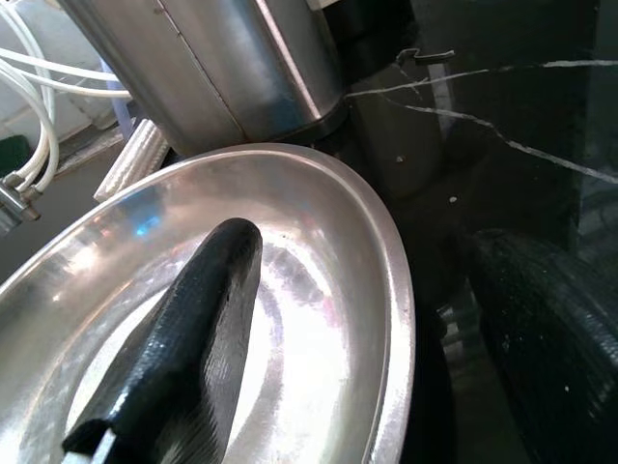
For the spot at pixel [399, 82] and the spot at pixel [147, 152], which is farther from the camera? The spot at pixel [147, 152]
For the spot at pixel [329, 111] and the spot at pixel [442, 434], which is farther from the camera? The spot at pixel [329, 111]
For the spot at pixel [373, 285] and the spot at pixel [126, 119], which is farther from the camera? The spot at pixel [126, 119]
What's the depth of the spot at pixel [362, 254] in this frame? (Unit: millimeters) 120mm
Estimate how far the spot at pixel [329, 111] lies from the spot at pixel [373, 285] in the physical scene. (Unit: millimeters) 134mm
